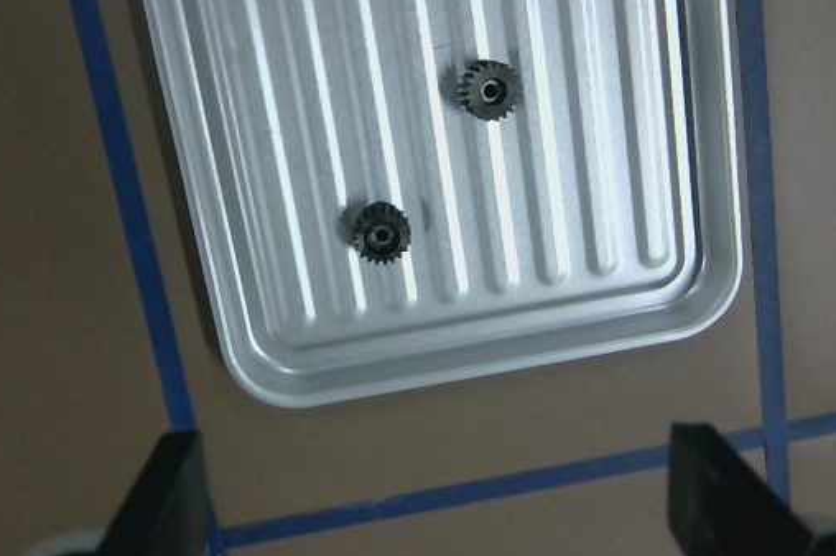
is the gear at column 491, row 86 over 10 mm wide
Yes or no? -> yes
